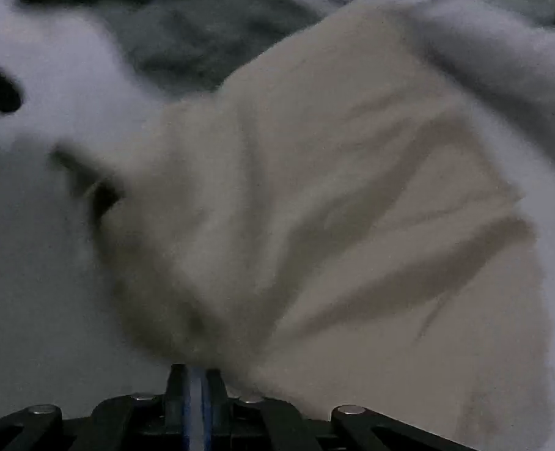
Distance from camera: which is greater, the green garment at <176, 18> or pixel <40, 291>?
Of the green garment at <176, 18> and pixel <40, 291>, the camera is farther from the green garment at <176, 18>.
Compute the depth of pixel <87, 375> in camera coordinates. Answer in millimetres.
In this image, the depth of pixel <87, 375> is roughly 178 mm.
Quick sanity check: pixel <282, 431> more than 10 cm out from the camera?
Nope
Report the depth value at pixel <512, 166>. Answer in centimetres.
The distance between the lens and pixel <512, 166> is 57.6 cm.
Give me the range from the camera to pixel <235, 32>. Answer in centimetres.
Seen from the camera, pixel <235, 32> lies at a depth of 38.9 cm.
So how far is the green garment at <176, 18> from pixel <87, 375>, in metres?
In the real scene, the green garment at <176, 18> and pixel <87, 375> are separated by 0.331 m, point to point.
